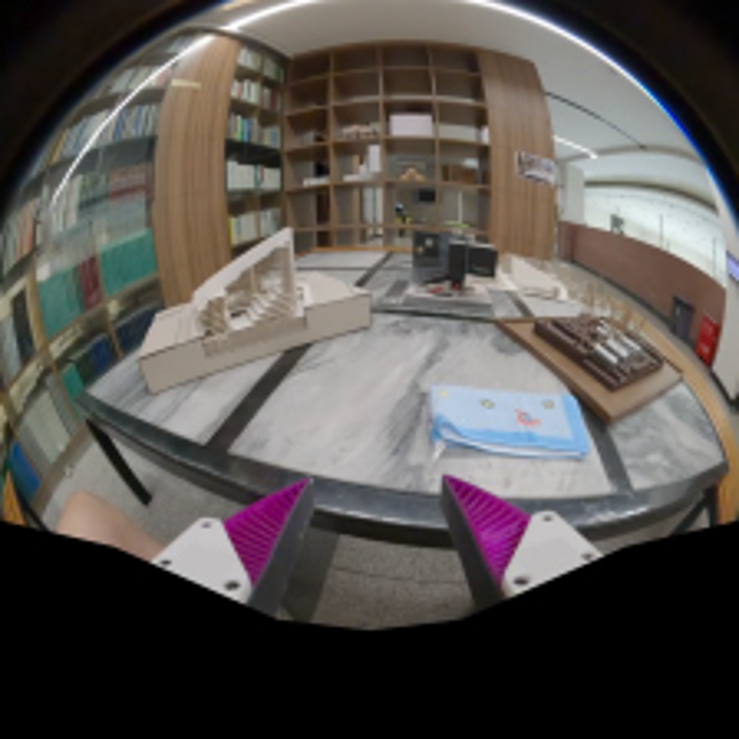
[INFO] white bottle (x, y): not in view
